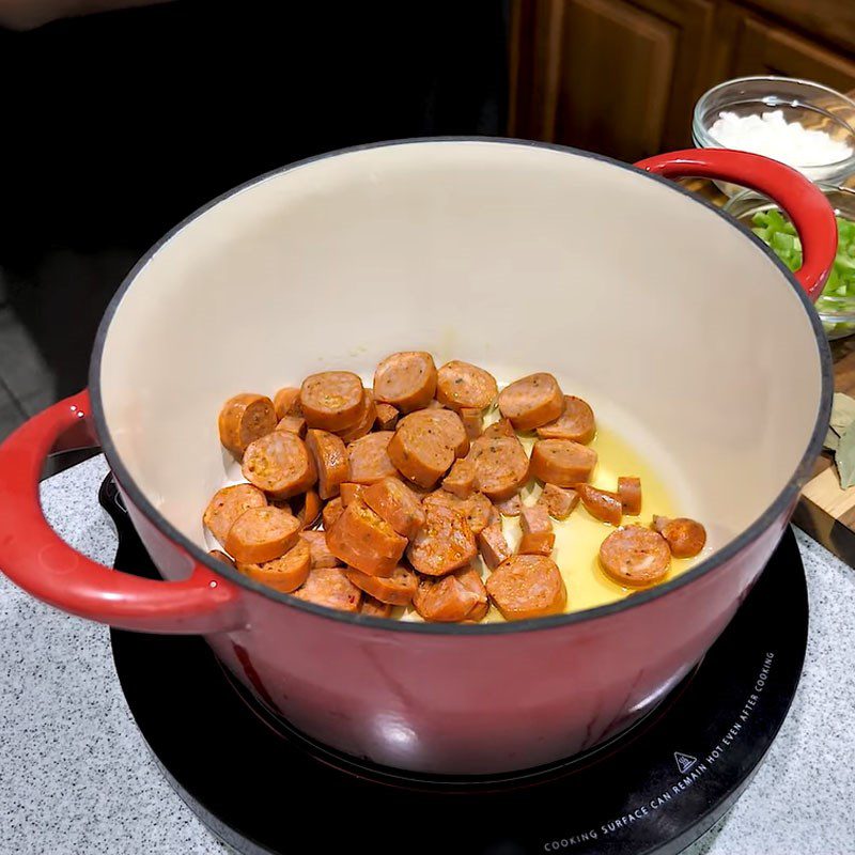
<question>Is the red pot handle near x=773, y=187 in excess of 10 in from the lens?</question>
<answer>yes</answer>
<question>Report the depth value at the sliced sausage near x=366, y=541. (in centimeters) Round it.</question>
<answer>57 cm</answer>
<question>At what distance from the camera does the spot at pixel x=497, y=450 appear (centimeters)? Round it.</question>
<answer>66 cm</answer>
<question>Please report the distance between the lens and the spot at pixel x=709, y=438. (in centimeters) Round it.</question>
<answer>64 cm</answer>
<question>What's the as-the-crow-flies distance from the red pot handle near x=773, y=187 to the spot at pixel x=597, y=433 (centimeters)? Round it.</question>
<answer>16 cm</answer>
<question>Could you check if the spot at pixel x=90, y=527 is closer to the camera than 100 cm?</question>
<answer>yes</answer>
